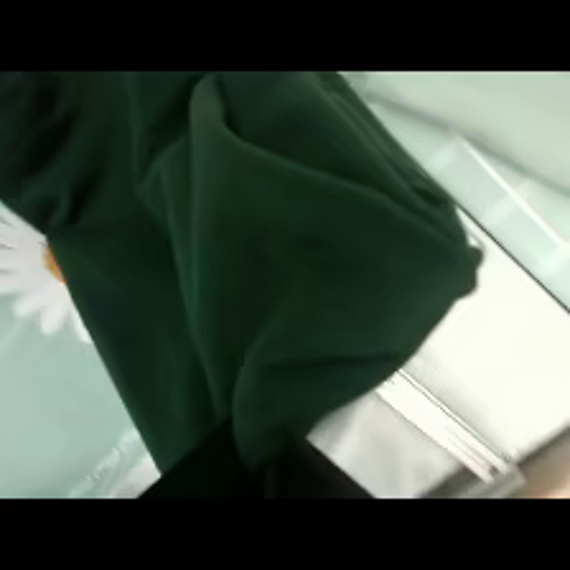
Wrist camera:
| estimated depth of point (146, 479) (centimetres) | 47 |
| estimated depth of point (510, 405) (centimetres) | 44 |
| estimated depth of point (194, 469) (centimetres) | 14 |
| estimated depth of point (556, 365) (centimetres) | 42 |
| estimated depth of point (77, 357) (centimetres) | 43 |
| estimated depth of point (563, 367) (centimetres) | 42 |
